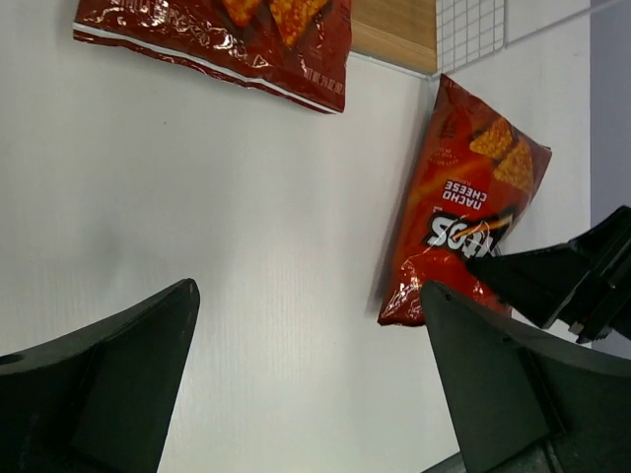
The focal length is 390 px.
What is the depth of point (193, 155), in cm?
24.3
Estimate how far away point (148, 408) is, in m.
0.104
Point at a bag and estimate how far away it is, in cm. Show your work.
Location: (480, 169)
Edge pixels: (407, 198), (513, 226)
Span in the image = √((513 − 407)² + (226 − 198)²) = 110 px
Actual span ≈ 9.7 cm
Distance from the camera = focal length × actual span / span in the image = 390 × 9.7 / 110 = 34.4 cm
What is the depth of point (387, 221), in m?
0.339
